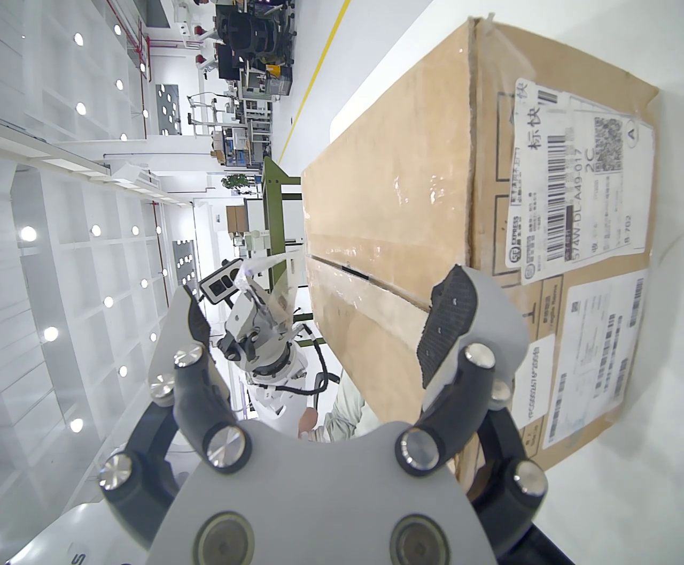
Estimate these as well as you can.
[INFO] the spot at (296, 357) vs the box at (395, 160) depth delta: 22.1 centimeters
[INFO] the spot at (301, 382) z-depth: 35.9 centimeters
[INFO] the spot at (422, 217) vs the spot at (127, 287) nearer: the spot at (422, 217)
